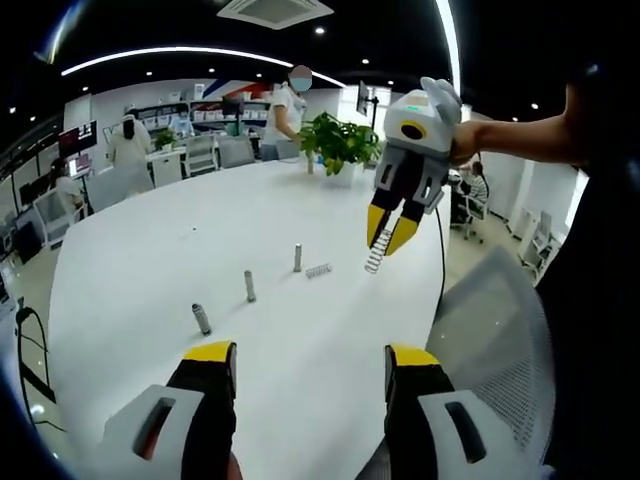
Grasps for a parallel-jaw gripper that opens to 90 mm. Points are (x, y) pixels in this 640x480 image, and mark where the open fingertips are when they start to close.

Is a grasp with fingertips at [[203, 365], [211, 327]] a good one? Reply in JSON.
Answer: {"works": false, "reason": "misses"}

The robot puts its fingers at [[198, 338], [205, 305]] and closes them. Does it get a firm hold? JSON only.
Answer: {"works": true}

